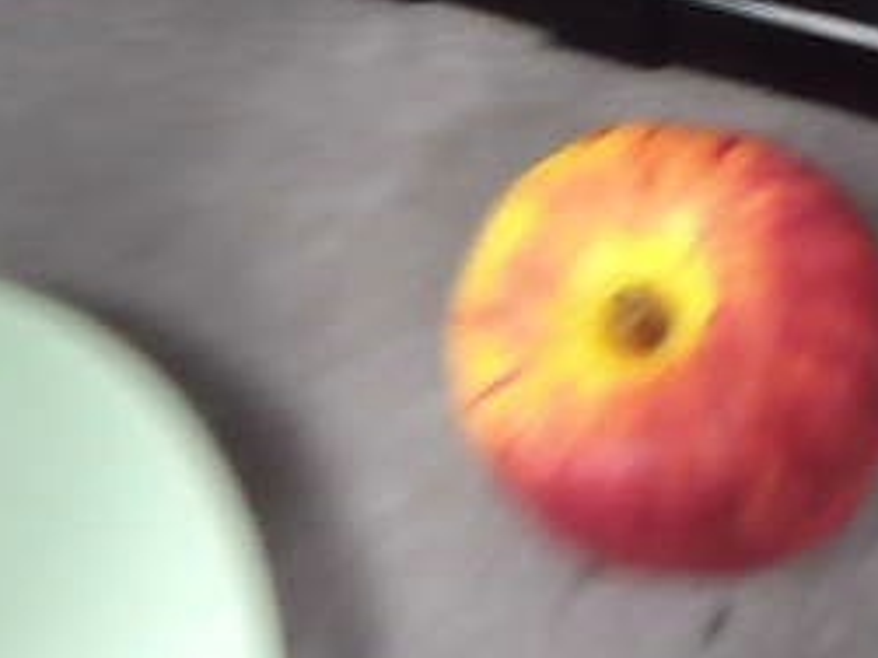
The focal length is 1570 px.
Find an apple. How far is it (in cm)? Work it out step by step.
Pixel: (676, 334)
Edges: (673, 127), (673, 568)
Apparent size = 568 - 127 = 441 px
Physical size ≈ 6.7 cm
Distance = focal length × physical size / apparent size = 1570 × 6.7 / 441 = 23.9 cm
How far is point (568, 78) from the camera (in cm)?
32.4
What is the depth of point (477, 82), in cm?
32.9
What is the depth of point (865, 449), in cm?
23.7
